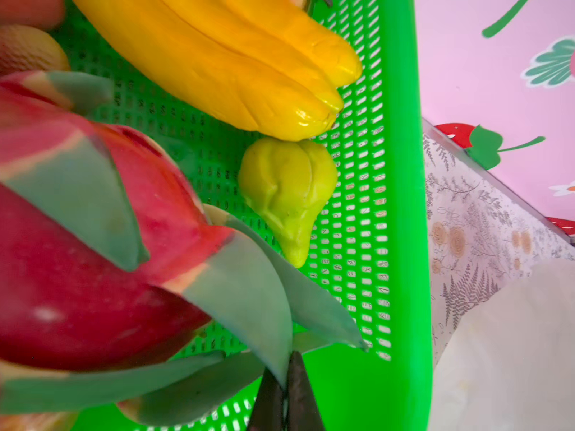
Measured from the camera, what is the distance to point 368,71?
6.64 inches

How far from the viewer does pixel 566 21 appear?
0.734 feet

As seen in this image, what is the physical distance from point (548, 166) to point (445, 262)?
0.825 ft

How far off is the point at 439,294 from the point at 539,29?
26.5 centimetres

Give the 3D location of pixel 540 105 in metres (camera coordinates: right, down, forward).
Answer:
(0.304, -0.123, 0.299)

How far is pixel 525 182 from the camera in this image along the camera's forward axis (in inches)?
16.90

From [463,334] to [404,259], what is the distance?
27.1 centimetres

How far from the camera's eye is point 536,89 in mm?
283

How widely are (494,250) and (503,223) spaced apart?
56mm

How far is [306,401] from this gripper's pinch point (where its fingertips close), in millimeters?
28

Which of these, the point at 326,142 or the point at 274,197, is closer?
the point at 274,197

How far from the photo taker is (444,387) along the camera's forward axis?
0.282m

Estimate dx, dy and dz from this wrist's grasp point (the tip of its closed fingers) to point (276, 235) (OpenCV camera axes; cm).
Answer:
(-0.6, -4.1, 7.2)

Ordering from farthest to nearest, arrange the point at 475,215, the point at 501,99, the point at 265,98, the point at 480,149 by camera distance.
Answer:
the point at 480,149 > the point at 475,215 > the point at 501,99 > the point at 265,98

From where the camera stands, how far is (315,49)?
163mm

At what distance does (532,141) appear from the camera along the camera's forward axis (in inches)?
13.68

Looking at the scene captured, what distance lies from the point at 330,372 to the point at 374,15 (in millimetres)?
229

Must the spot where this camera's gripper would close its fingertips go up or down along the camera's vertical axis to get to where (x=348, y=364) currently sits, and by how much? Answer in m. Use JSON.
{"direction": "down", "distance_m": 0.037}

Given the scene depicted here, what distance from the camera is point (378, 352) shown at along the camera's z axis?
0.464ft

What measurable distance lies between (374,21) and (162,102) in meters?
0.157

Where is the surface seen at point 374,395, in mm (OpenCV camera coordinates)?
(51, 98, 137)

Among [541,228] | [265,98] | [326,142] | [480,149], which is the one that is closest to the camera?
[265,98]

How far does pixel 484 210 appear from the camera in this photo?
0.371 m

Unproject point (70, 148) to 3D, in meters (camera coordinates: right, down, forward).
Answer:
(-0.056, -0.016, 0.062)

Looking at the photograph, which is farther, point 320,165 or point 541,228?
point 541,228

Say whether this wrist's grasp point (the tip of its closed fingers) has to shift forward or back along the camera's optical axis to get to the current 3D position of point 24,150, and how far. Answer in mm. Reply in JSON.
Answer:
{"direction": "back", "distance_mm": 34}
